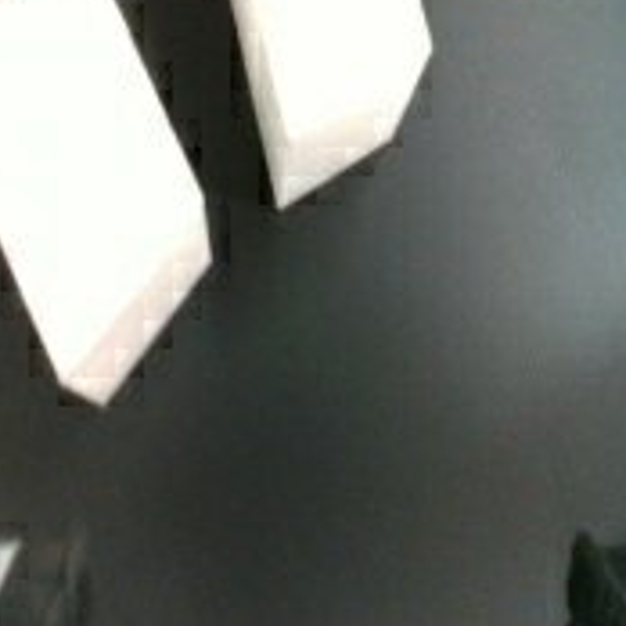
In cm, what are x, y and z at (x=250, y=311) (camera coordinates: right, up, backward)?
(-1.5, 0.0, -13.2)

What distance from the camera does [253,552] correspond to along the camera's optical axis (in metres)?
0.13

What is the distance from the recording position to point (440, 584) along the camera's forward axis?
0.432 ft

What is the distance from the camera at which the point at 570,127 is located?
5.75 inches

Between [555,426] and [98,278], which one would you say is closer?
[98,278]

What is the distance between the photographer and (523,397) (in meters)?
0.14

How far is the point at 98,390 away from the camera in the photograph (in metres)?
0.12

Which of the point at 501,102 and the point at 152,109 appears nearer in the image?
the point at 152,109

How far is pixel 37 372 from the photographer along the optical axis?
4.93 inches

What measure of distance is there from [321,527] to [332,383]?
0.02m

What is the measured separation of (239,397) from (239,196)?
0.03 meters

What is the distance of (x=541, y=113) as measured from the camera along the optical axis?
0.15 m

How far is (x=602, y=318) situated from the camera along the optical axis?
143mm

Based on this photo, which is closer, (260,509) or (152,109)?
(152,109)

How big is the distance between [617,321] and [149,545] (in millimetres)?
115

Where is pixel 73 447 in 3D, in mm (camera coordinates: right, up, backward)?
(-53, -17, -125)

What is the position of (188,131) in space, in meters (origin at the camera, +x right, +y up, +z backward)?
(-0.030, 0.024, -0.134)

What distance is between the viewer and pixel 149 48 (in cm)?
13.5

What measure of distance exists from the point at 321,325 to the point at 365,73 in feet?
0.13

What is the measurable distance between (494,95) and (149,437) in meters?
0.10

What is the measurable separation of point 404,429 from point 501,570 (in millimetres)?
28
